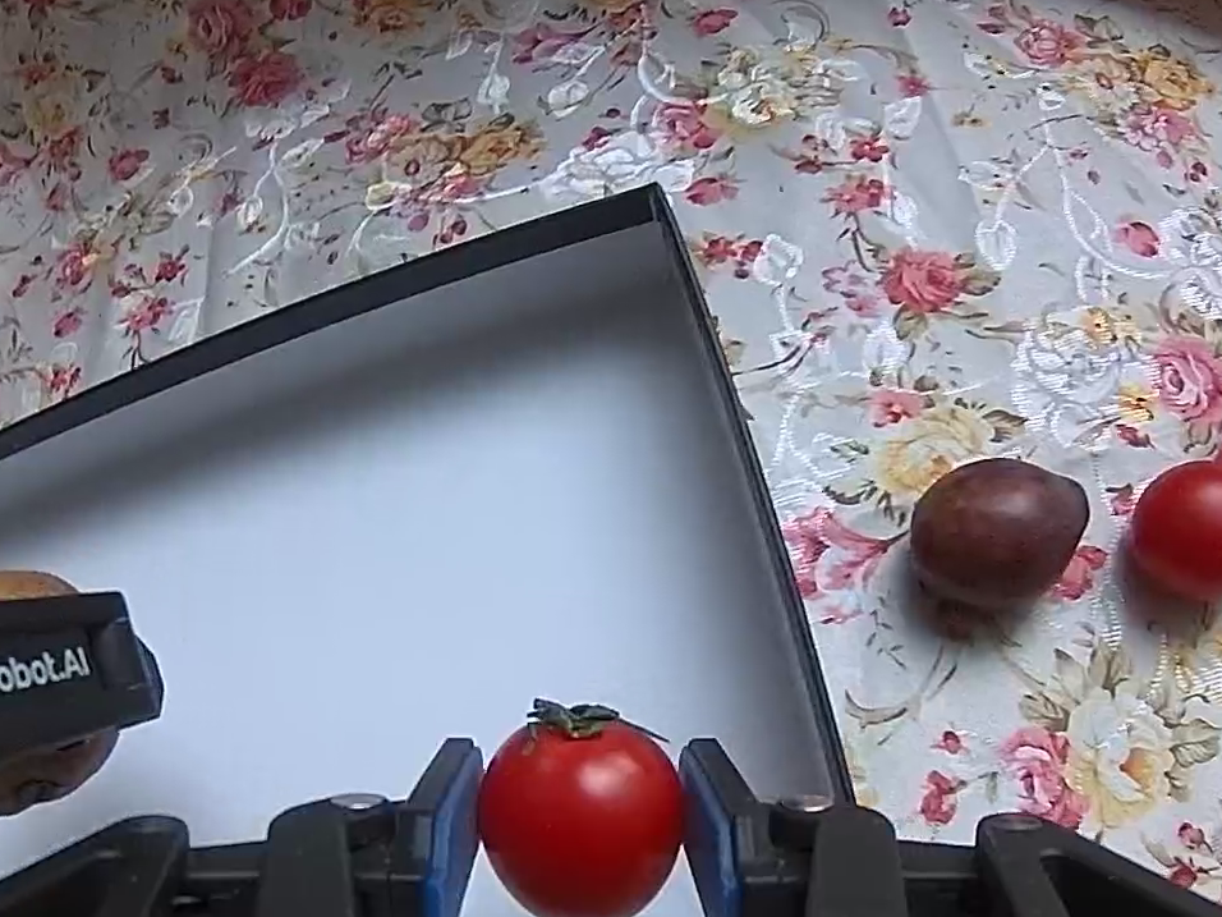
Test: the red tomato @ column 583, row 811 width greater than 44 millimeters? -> No.
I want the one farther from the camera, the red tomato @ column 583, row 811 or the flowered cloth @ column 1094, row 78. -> The flowered cloth.
